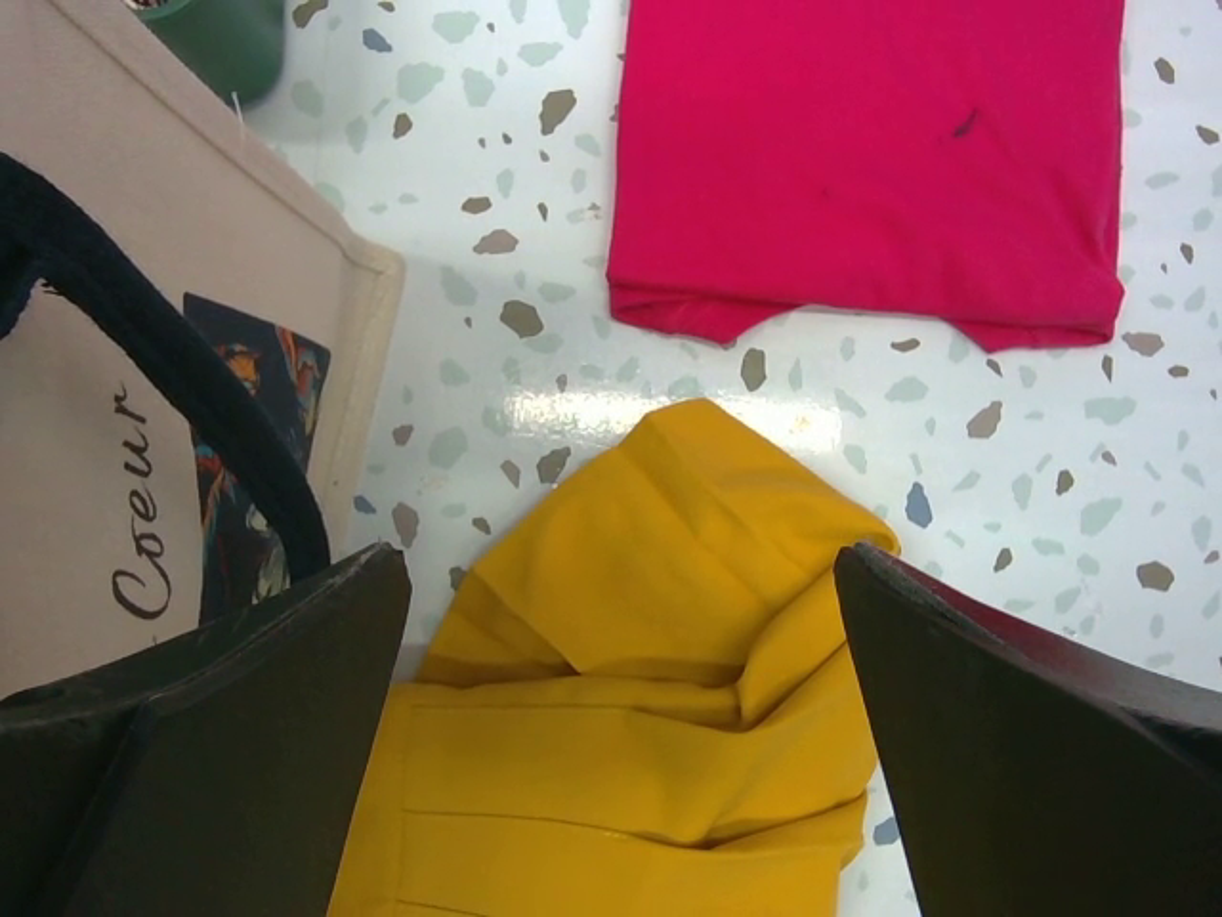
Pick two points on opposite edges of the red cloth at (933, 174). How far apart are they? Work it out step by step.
Physical size ≈ 23.7 cm
Endpoints: (619, 174), (1117, 174)
Size in pixels = 1117 - 619 = 498 px
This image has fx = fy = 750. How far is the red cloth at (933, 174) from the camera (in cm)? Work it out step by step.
Distance = focal length × physical size / size in pixels = 750 × 23.7 / 498 = 35.7 cm
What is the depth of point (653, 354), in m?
0.358
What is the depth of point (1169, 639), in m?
0.365
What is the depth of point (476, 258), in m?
0.355
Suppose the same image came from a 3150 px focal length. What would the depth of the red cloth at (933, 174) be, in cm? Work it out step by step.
Distance = focal length × physical size / size in pixels = 3150 × 23.7 / 498 = 149.9 cm
